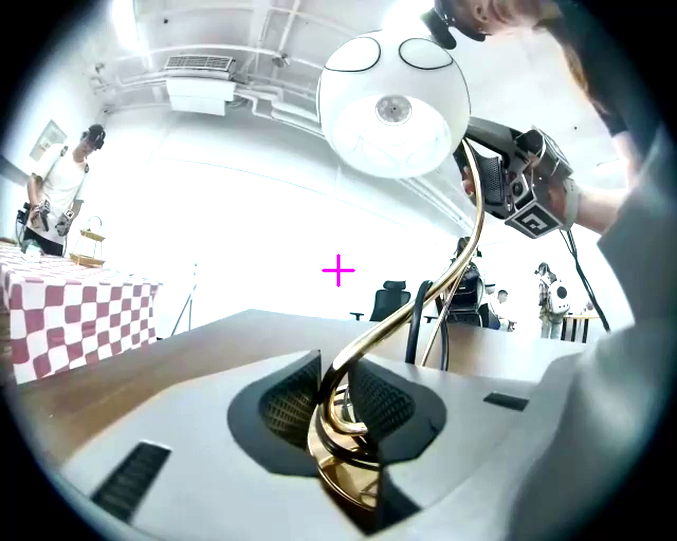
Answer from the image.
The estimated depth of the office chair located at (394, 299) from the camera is 2.30 m.
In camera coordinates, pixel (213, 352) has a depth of 0.23 m.
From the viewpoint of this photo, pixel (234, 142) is 1.52 m away.
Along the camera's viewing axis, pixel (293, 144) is 1.87 m out.
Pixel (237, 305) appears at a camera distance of 1.56 m.
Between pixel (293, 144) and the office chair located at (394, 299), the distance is 2.71 m.
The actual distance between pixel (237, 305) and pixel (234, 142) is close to 2.08 m.
